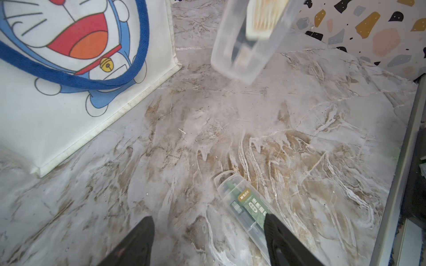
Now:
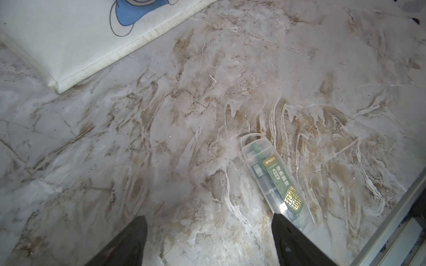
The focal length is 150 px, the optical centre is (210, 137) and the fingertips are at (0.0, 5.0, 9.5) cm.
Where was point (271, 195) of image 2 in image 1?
[254, 231]
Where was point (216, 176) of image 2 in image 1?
[197, 224]
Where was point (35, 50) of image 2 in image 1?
[19, 146]
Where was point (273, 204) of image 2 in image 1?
[258, 240]
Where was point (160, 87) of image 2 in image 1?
[135, 150]
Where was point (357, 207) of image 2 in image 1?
[346, 222]
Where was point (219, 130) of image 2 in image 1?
[193, 176]
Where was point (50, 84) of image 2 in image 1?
[33, 171]
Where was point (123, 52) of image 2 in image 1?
[100, 128]
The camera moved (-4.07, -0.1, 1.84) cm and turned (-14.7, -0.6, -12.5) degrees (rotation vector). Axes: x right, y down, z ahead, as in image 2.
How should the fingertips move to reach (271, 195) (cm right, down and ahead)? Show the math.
Match in image 1: (254, 231)
Lens distortion: small
Without the rotation = (254, 231) rotated by (14.7, 0.6, 12.5) degrees = (235, 191)
Shift in x = 235 - 271 = -36 px
Pixels from centre = 235 - 210 = 25 px
Depth = (focal length * move right - pixels from centre * move ahead) / shift = (150 * (-4.07) - 25 * 1.84) / (-36) = (-610.5 - 46) / (-36) = -656.5 / (-36) = 18.2 cm
Right of the camera ≈ 7.5 cm
Down from the camera ≈ 6.6 cm
Offset = (right, down, depth) - fingertips = (7.5, 6.6, 18.2) - (0.0, 5.0, 9.5) = (7.5, 1.6, 8.7) cm
Would the fingertips close on that exact spot? no
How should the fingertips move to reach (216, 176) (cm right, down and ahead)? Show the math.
Match in image 1: (197, 224)
Lens distortion: small
Without the rotation = (197, 224) rotated by (14.7, 0.6, 12.5) degrees = (187, 175)
Shift in x = 187 - 216 = -29 px
Pixels from centre = 187 - 210 = -23 px
Depth = (focal length * move right - pixels from centre * move ahead) / shift = (150 * (-4.07) - (-23) * 1.84) / (-29) = (-610.5 - (-42.32)) / (-29) = -568.18 / (-29) = 19.6 cm
Right of the camera ≈ 0.8 cm
Down from the camera ≈ 4.8 cm
Offset = (right, down, depth) - fingertips = (0.8, 4.8, 19.6) - (0.0, 5.0, 9.5) = (0.8, -0.2, 10.1) cm
Would the fingertips close on that exact spot? no
